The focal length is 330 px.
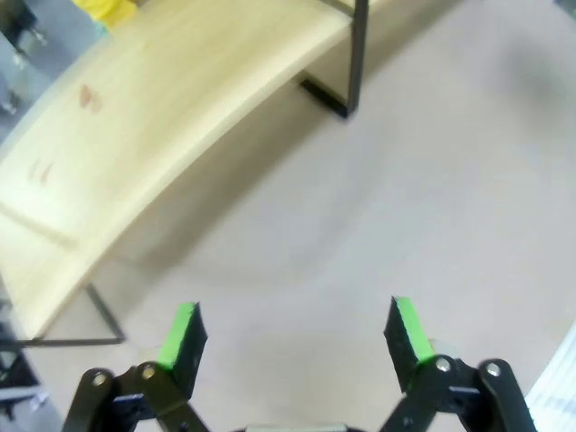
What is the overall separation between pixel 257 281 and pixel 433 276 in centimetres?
20.2

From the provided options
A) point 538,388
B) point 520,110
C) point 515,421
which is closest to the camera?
point 515,421

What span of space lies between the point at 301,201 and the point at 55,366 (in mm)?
428

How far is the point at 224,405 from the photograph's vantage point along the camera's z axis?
0.335 meters

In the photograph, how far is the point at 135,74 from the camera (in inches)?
10.28

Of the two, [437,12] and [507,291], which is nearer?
[507,291]

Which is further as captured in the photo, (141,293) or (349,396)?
(141,293)

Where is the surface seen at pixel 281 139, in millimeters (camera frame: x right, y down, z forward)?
(-8, -96, 407)

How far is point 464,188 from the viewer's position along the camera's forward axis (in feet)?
1.214

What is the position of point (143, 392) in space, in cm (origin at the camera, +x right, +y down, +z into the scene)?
(-4.3, 5.2, 8.1)

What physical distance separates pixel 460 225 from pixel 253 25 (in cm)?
31.5

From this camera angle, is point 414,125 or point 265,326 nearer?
point 265,326

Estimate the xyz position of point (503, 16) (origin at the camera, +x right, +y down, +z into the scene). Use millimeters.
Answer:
(397, -370, 434)

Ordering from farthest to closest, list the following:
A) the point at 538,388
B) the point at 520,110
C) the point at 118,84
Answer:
the point at 520,110
the point at 538,388
the point at 118,84

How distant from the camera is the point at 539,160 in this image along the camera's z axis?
14.47 inches

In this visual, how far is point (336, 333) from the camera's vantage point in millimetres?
346

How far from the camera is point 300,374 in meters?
0.338

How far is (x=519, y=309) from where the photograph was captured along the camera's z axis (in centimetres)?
32.7

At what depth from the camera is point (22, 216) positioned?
242mm

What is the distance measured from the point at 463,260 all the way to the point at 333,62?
0.315 metres

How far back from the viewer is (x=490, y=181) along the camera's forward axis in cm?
36.8

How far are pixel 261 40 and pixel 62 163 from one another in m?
0.208

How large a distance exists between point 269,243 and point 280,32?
0.744ft
